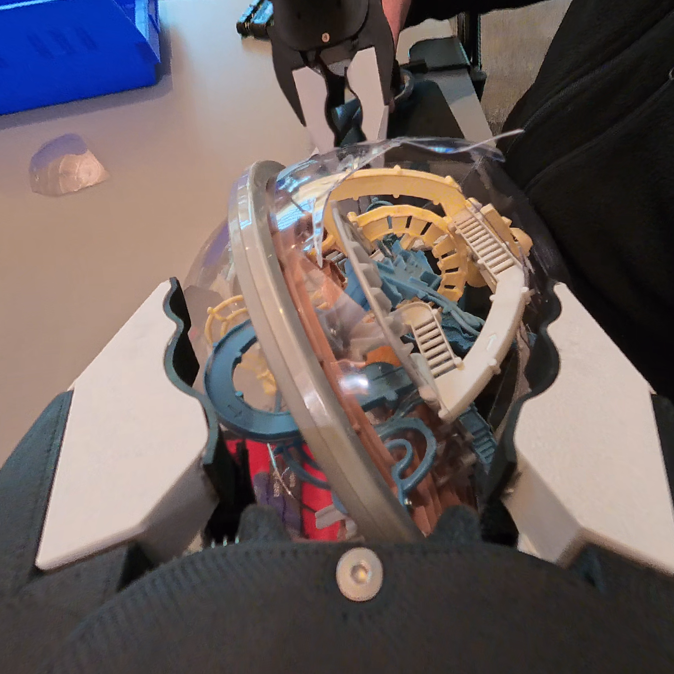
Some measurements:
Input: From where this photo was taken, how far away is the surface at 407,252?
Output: Estimated at 16.7 cm.
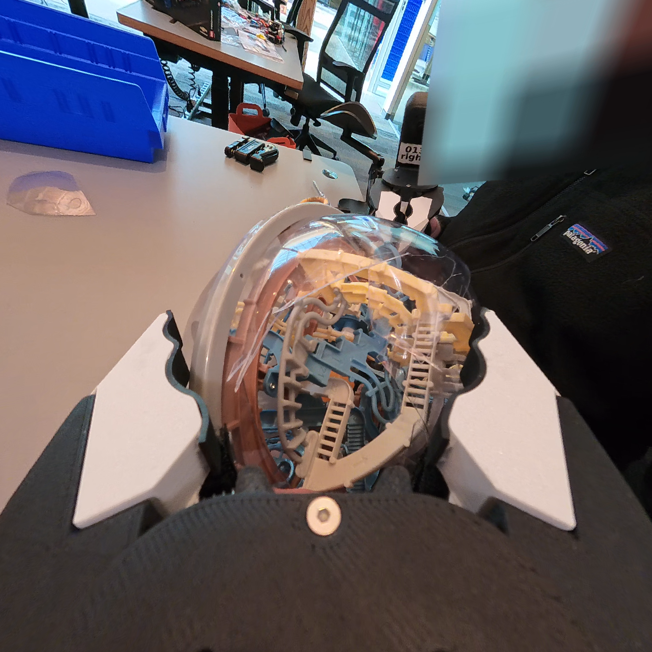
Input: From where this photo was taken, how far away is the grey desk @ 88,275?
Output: Estimated at 28.7 cm.
